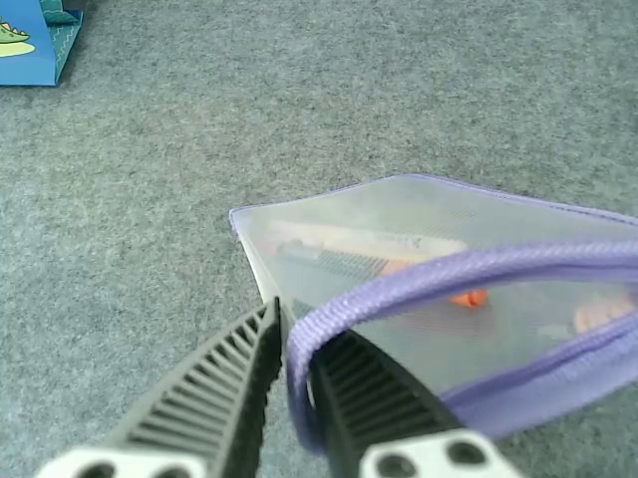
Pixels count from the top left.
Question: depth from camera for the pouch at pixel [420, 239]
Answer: 10 inches

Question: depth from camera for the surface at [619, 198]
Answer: 12 inches

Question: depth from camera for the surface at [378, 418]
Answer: 3 inches

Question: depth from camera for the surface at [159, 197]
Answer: 13 inches

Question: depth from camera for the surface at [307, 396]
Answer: 5 inches

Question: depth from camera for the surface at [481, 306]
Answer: 10 inches

